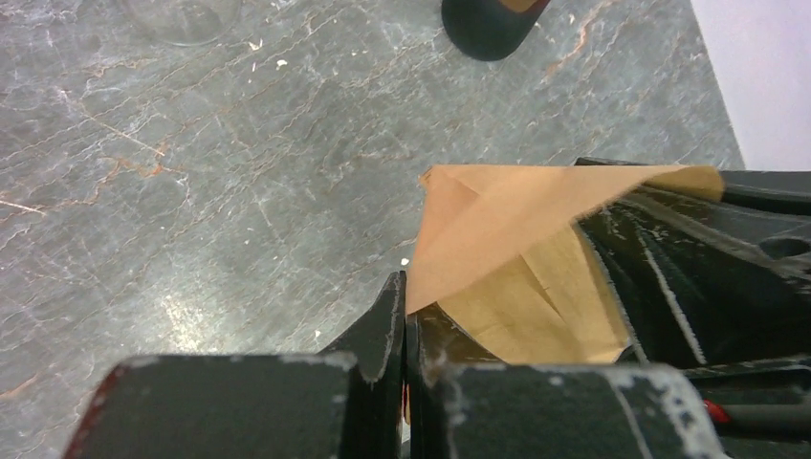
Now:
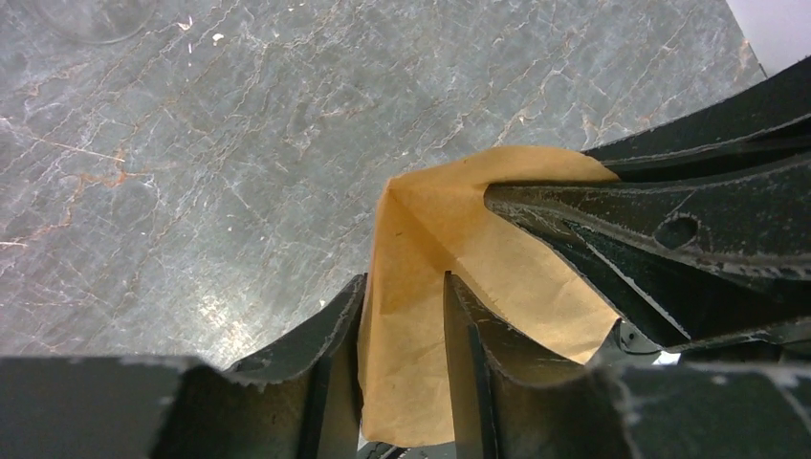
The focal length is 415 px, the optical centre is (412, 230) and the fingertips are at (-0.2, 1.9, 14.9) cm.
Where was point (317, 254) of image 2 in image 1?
[323, 285]
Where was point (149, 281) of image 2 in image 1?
[155, 276]
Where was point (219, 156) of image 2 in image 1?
[254, 170]
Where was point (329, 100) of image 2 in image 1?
[369, 143]
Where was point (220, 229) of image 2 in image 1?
[237, 240]
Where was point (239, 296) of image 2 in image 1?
[239, 310]
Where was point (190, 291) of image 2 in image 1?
[193, 294]
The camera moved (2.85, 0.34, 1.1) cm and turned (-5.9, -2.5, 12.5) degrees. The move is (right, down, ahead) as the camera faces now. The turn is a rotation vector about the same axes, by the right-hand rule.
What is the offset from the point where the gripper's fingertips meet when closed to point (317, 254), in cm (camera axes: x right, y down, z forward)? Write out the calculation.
Match in image 1: (323, 285)
Lens distortion: small
Without the rotation = (323, 285) rotated by (5.9, 2.5, -12.5) degrees = (352, 258)
Disparity in x = 352 - 317 = 35 px
Pixels from centre = 352 - 412 = -60 px
Depth = (focal length * move right - pixels from centre * move ahead) / disparity = (415 * 2.85 - (-60) * 1.1) / 35 = (1182.75 - (-66)) / 35 = 1248.75 / 35 = 35.7 cm
Right of the camera = (x - centre x) * depth / focal length = (317 - 412) * 35.7 / 415 = -8.2 cm
Down from the camera = (y - centre y) * depth / focal length = (254 - 230) * 35.7 / 415 = 2.1 cm
From the fingertips = (right, down, depth) - fingertips = (-8.2, 2.1, 35.7) - (-0.2, 1.9, 14.9) = (-8.0, 0.2, 20.8) cm
Would closing now pinch that exact spot? no
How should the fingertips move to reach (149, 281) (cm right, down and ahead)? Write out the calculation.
Match in image 1: (155, 276)
Lens distortion: small
Without the rotation = (155, 276) rotated by (5.9, 2.5, -12.5) degrees = (193, 283)
Disparity in x = 193 - 149 = 44 px
Pixels from centre = 193 - 412 = -219 px
Depth = (focal length * move right - pixels from centre * move ahead) / disparity = (415 * 2.85 - (-219) * 1.1) / 44 = (1182.75 - (-240.9)) / 44 = 1423.65 / 44 = 32.4 cm
Right of the camera ≈ -20.8 cm
Down from the camera ≈ 4.0 cm
From the fingertips = (right, down, depth) - fingertips = (-20.8, 4.0, 32.4) - (-0.2, 1.9, 14.9) = (-20.6, 2.1, 17.5) cm
Would closing now pinch that exact spot? no
